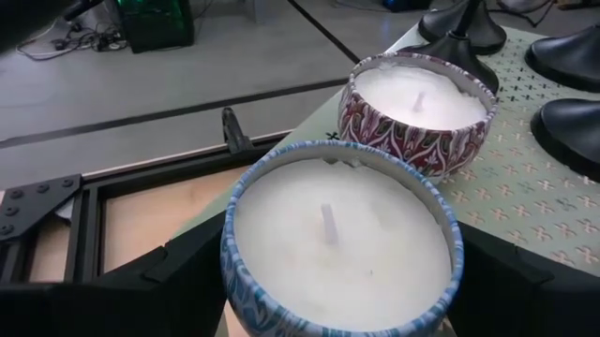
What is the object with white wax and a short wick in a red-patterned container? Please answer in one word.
Candle.
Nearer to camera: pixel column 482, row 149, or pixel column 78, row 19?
Pixel column 482, row 149
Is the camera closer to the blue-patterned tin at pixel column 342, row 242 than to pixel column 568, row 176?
Yes
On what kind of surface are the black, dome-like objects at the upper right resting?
A pale green patterned surface.
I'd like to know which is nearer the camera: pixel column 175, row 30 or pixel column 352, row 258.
Pixel column 352, row 258
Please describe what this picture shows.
Two candles in round, patterned containers are visible, the nearer one between dark gripper fingers and the other on a pale green patterned surface with several black objects.
